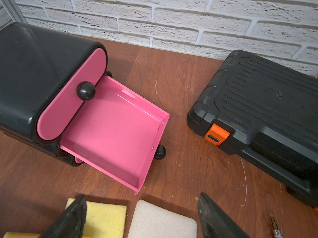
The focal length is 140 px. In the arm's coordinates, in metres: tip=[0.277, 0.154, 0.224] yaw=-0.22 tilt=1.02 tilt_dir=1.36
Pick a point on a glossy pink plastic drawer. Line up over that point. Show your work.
Glossy pink plastic drawer: at (118, 129)
Where the gripper would land: (144, 211)
Gap right in the picture ≈ -0.055 m
Gap up in the picture ≈ 0.141 m
Picture right, in the arm's axes = (cos(yaw), sin(yaw)) = (cos(-0.22), sin(-0.22)) = (0.976, -0.218)
Picture up, in the arm's axes = (-sin(yaw), cos(yaw)) = (0.218, 0.976)
Move = gap right * picture right + gap up * picture up = -0.055 * (0.976, -0.218) + 0.141 * (0.218, 0.976) = (-0.023, 0.150) m
Goal = tip + move = (0.277, 0.154) + (-0.023, 0.150) = (0.254, 0.304) m
Length of the move = sqrt((-0.023)^2 + 0.150^2) = 0.152 m
Lined up before moving (within 0.02 m)? 0.152 >= 0.02, so no
